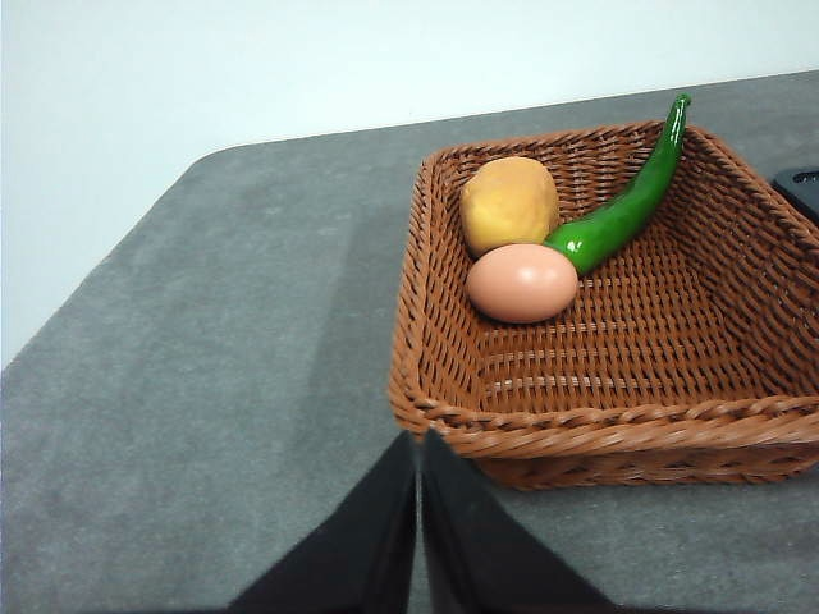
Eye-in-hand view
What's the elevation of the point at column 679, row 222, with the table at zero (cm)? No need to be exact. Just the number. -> 2
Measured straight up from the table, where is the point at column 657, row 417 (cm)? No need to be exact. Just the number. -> 6
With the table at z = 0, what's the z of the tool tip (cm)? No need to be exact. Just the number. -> 11
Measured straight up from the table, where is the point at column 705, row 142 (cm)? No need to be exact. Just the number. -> 6
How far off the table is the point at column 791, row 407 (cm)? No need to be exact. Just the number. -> 6
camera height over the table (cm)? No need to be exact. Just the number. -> 21
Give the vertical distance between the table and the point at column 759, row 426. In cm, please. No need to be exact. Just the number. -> 6
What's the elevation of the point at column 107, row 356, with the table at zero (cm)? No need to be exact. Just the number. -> 0
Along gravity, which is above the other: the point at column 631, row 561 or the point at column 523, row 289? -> point at column 523, row 289
